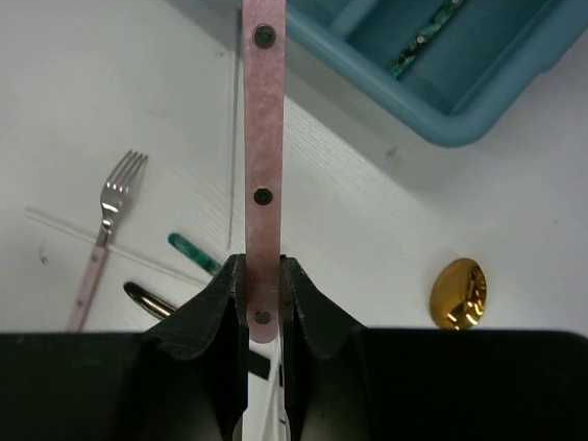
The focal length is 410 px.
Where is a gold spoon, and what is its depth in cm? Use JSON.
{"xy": [459, 288], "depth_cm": 32.0}
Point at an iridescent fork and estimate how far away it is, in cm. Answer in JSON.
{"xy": [114, 198], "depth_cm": 40.7}
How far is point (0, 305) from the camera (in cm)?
42.1
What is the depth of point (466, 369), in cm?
3.2
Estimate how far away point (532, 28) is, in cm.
27.8
